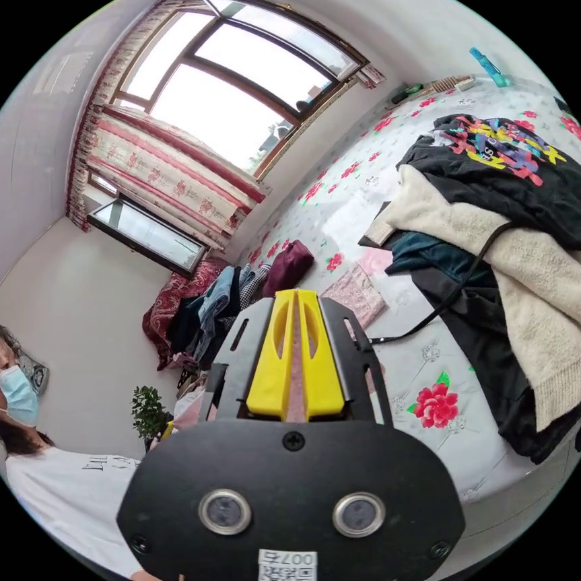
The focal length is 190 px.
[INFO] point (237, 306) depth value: 89.8 centimeters
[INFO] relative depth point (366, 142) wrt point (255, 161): -62.0 centimeters
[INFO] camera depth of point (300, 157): 141.8 centimeters
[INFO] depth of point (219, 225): 177.7 centimeters
